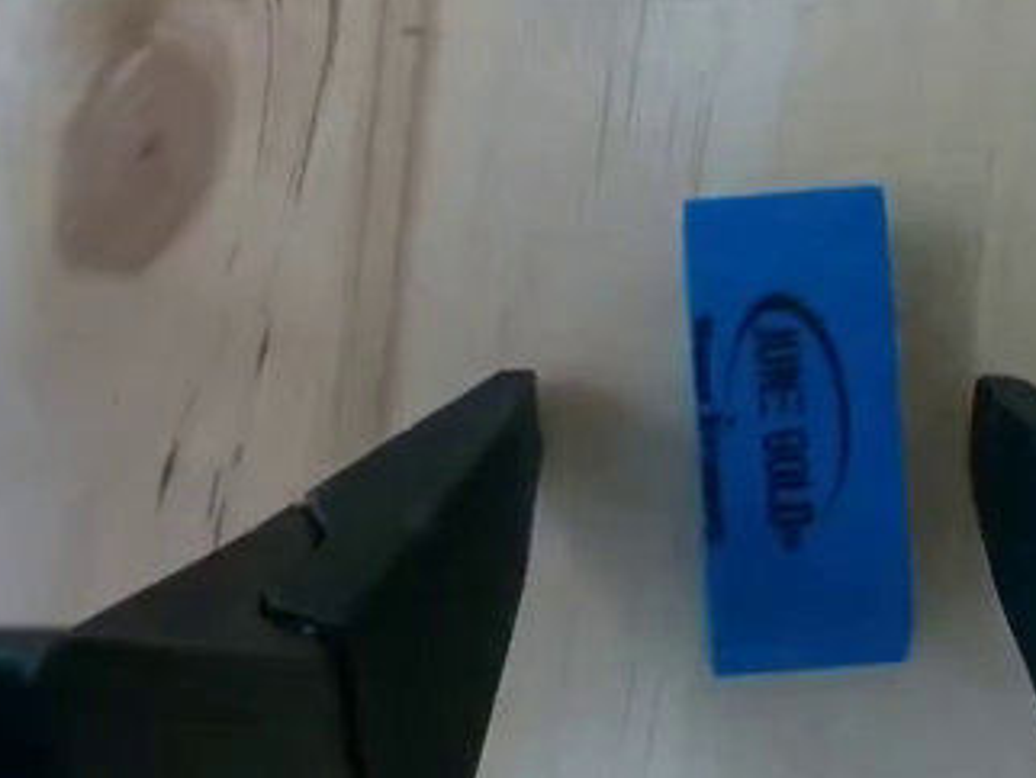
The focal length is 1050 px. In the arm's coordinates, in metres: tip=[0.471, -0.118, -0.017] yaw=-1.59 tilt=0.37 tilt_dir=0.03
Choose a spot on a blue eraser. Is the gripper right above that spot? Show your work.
Blue eraser: pixel (786, 252)
Spot straight below the gripper: (772, 429)
Error right in the image ≈ 0.000 m
Error up in the image ≈ 0.018 m
Image right, in the arm's axes = (cos(yaw), sin(yaw)) = (cos(-1.59), sin(-1.59)) = (-0.019, -1.000)
Image up, in the arm's axes = (-sin(yaw), cos(yaw)) = (1.000, -0.019)
Move = error right × image right + error up × image up = 0.000 × (-0.019, -1.000) + 0.018 × (1.000, -0.019) = (0.018, 0.000) m
New position = tip + move = (0.471, -0.118) + (0.018, 0.000) = (0.489, -0.118) m
Length of the move = √(0.018² + 0.000²) = 0.018 m
Lined up (within 0.02 m)? 0.018 < 0.02, so yes
